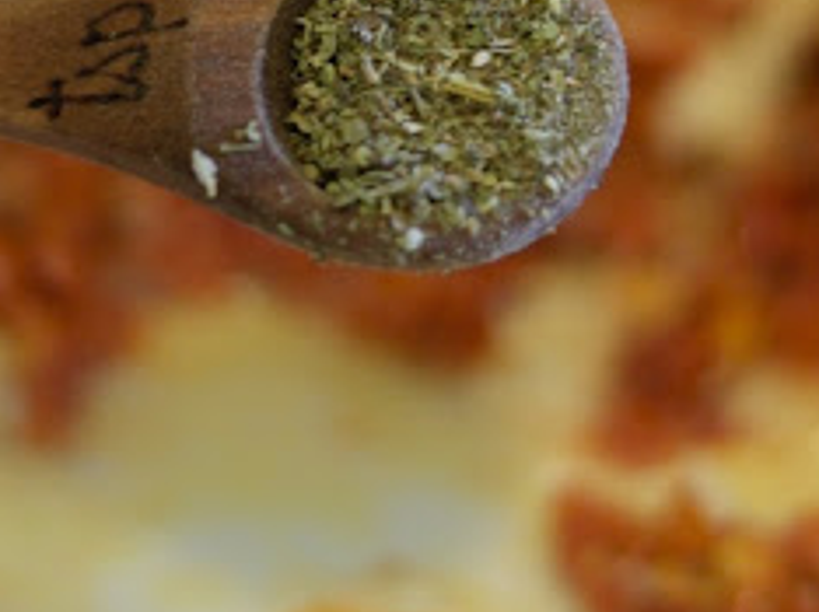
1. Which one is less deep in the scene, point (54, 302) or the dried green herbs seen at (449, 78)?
The dried green herbs seen at (449, 78)
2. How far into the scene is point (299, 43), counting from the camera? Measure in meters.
Around 0.261 m
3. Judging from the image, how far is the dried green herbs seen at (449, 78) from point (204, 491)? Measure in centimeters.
Around 6.6 cm
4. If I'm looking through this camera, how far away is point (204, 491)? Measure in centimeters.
Around 30.5 cm
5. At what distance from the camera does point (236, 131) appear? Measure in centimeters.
Around 25.6 cm
